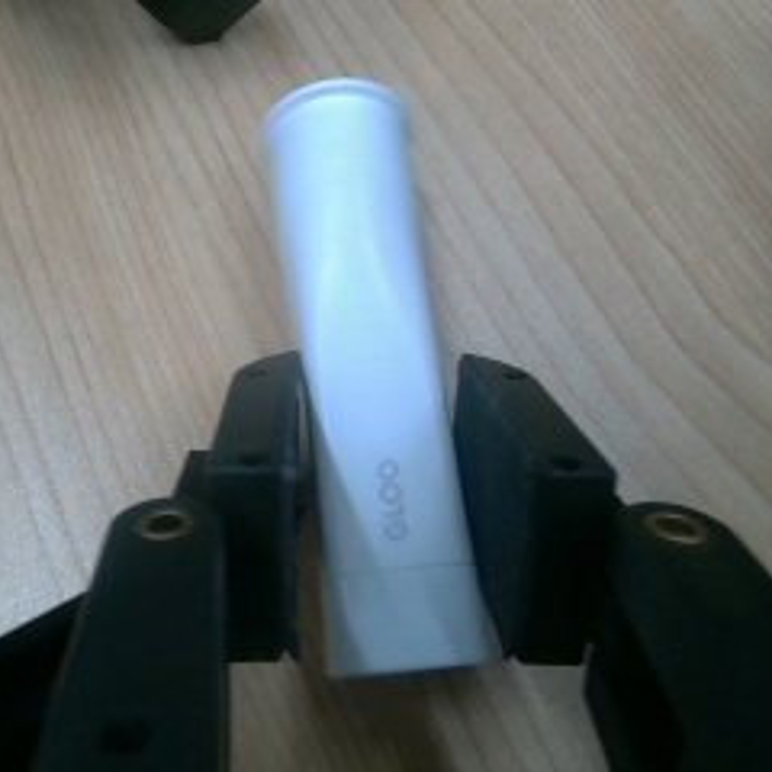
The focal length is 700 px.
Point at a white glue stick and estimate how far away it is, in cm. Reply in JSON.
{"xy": [358, 291], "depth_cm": 9.3}
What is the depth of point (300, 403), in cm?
9.2
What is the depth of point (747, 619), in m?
0.057
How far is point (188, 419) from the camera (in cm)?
11.5
